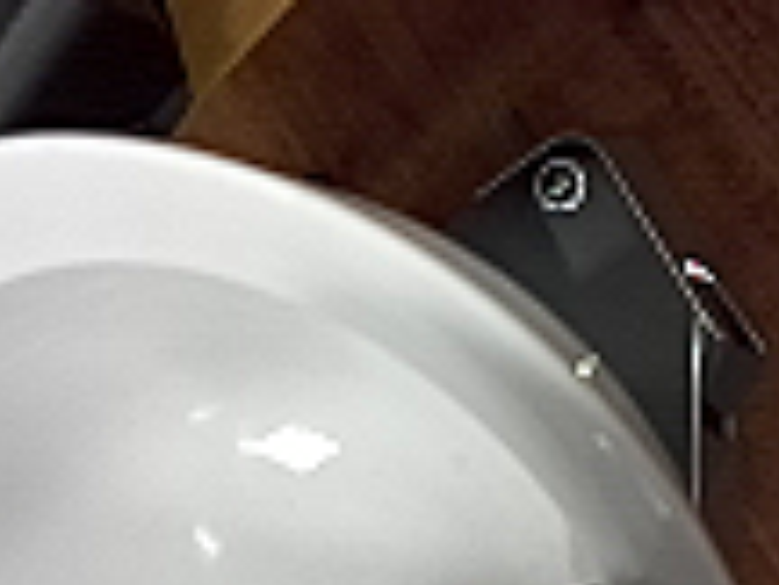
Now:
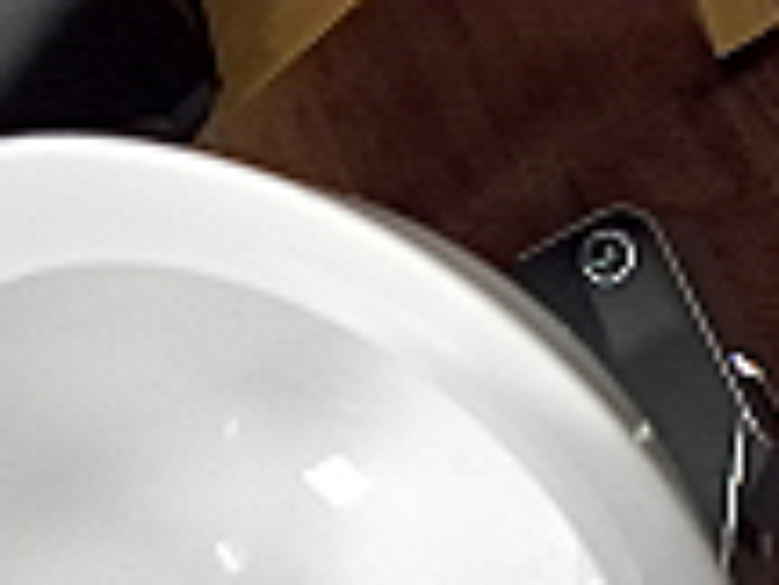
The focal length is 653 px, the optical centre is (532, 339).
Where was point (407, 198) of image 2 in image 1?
[354, 145]
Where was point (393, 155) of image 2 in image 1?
[332, 102]
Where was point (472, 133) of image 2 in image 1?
[409, 72]
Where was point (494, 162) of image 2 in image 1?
[435, 99]
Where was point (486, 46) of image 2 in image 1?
out of view
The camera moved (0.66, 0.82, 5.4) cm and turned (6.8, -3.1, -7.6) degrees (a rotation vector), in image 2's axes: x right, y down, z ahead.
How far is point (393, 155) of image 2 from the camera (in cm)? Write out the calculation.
In image 1: (332, 102)
Lens distortion: small
Without the rotation = (332, 102) rotated by (-6.8, 3.1, 7.6) degrees = (403, 168)
Parallax in y = 168 - 155 = 13 px
Pixels from centre = 168 - 339 = -171 px
Depth = (focal length * move down - pixels from centre * move ahead) / parallax = (653 * 0.82 - (-171) * 5.4) / 13 = (535.46 - (-923.4)) / 13 = 1458.86 / 13 = 112.2 cm
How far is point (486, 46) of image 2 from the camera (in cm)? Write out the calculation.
In image 1: out of view, so can't triangulate
Depth by eye ~ 104.1 cm
